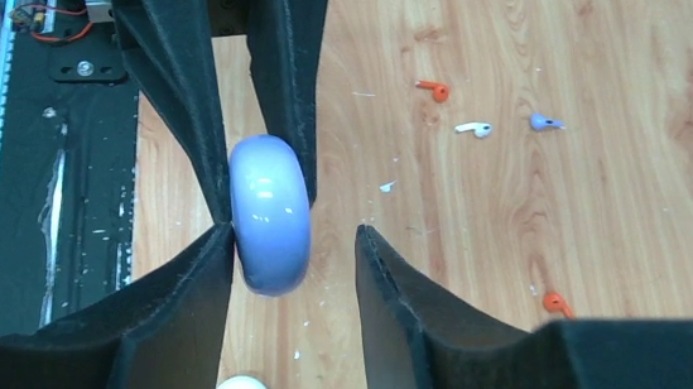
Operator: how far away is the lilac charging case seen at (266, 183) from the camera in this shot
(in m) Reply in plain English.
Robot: The lilac charging case seen at (266, 183) lies at roughly 0.137 metres from the camera.
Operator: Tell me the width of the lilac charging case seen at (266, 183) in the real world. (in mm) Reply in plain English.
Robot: A grasp on the lilac charging case seen at (266, 183) requires a jaw opening of about 22 millimetres.
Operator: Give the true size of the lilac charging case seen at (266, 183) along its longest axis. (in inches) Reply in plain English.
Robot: The true length of the lilac charging case seen at (266, 183), not its pixel size, is 1.9 inches.
